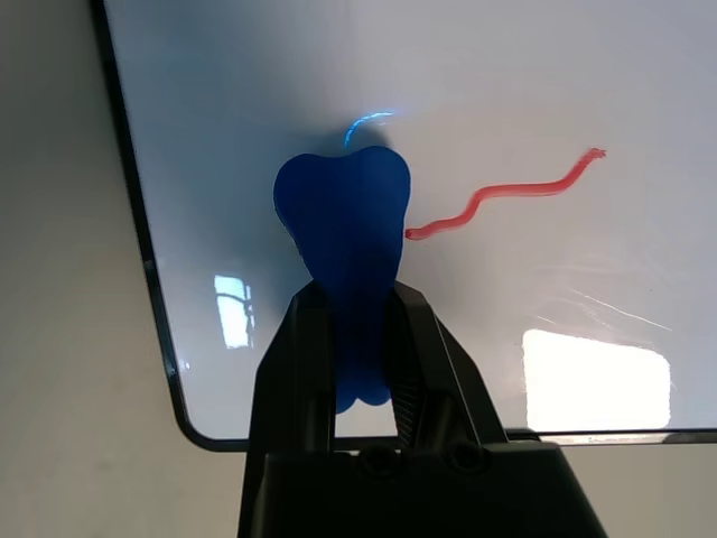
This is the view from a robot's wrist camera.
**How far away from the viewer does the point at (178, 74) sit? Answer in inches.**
5.4

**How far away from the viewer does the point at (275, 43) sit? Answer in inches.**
5.4

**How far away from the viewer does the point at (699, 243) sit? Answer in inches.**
6.2

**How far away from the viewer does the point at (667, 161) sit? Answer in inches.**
5.8

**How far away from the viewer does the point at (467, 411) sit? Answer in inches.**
3.4

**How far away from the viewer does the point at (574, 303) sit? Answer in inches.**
6.4

